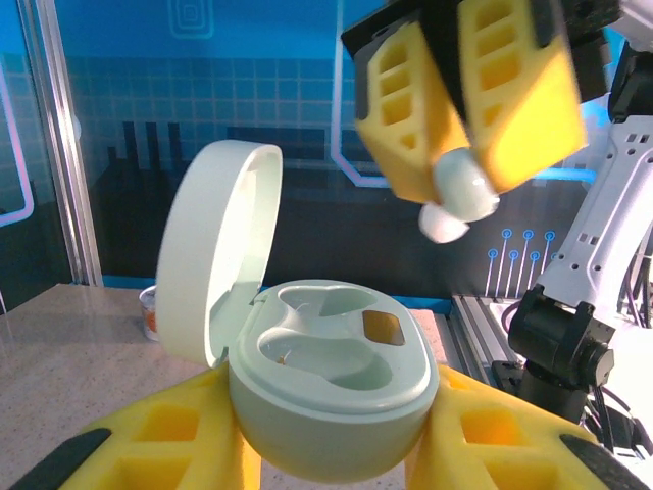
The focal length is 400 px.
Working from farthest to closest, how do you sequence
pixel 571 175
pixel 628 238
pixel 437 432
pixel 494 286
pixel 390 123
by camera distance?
1. pixel 494 286
2. pixel 571 175
3. pixel 628 238
4. pixel 390 123
5. pixel 437 432

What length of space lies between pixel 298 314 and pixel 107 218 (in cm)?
80.8

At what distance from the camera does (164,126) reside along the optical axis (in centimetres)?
70.9

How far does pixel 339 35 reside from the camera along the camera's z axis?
24.89 inches

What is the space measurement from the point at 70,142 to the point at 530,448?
0.848 meters

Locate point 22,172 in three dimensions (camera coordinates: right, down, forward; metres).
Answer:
(-0.512, -0.122, 0.662)

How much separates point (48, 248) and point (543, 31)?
2.772 ft

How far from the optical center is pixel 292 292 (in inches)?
3.90

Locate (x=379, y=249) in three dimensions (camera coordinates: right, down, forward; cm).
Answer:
(9.7, 1.0, 73.8)

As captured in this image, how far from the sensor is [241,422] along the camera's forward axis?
0.069m

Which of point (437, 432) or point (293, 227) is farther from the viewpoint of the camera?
point (293, 227)

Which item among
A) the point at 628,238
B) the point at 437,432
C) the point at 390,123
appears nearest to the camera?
the point at 437,432

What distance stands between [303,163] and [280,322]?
0.642m

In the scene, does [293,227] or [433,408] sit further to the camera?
[293,227]

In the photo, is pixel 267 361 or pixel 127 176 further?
pixel 127 176

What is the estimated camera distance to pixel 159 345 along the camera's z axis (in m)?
0.569

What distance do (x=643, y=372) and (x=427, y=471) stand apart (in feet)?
2.130

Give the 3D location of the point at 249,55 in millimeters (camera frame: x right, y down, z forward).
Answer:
(-128, -314, 657)

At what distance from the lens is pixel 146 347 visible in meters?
0.563

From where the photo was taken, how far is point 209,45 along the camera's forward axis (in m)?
0.658

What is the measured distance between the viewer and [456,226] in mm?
114

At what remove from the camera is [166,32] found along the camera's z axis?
2.158 feet
